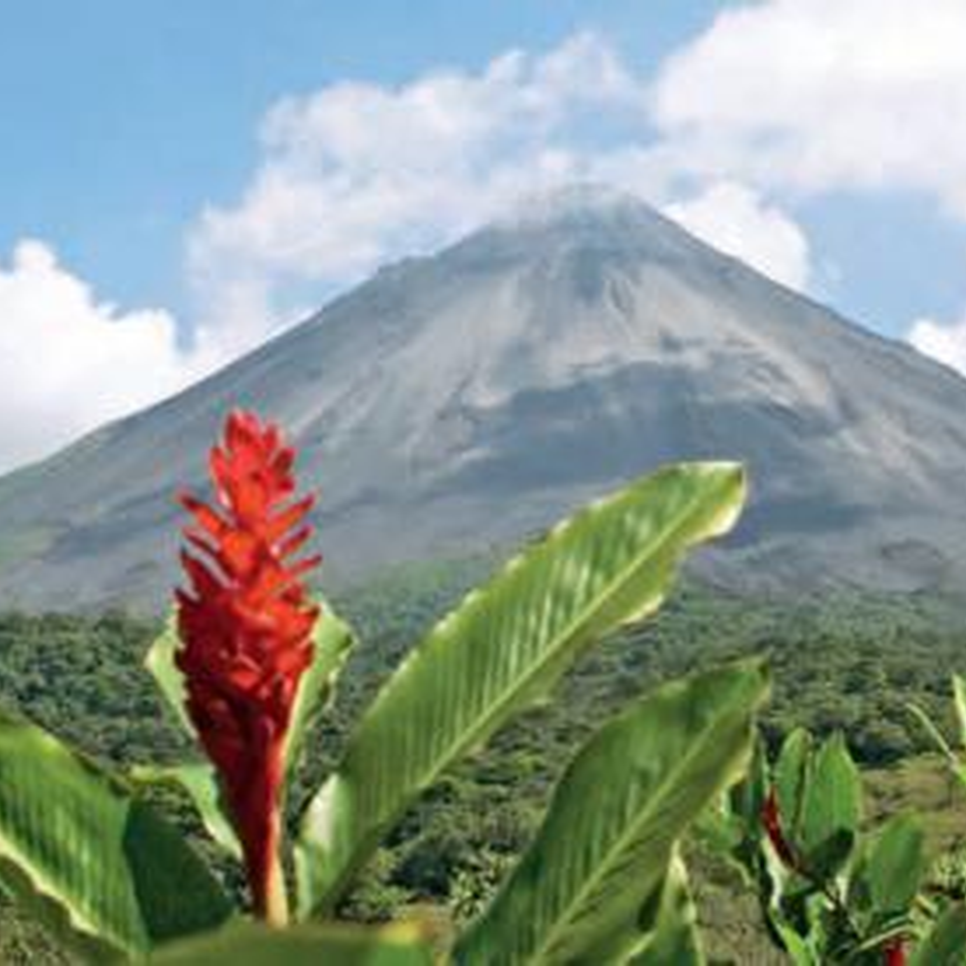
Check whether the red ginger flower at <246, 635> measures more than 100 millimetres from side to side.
No
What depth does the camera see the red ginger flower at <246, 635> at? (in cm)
Approximately 119 centimetres
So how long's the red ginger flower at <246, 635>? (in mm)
Approximately 255 millimetres
